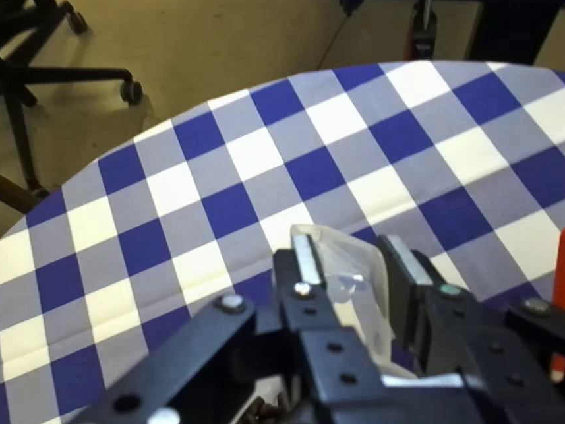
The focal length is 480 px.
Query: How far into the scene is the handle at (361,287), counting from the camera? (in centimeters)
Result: 16cm
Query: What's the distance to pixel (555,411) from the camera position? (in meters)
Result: 0.08m
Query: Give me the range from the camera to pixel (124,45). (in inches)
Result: 64in
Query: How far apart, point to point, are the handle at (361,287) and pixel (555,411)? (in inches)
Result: 3in
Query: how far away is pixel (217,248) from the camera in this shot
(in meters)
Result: 0.41m
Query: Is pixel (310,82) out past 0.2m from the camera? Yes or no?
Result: yes
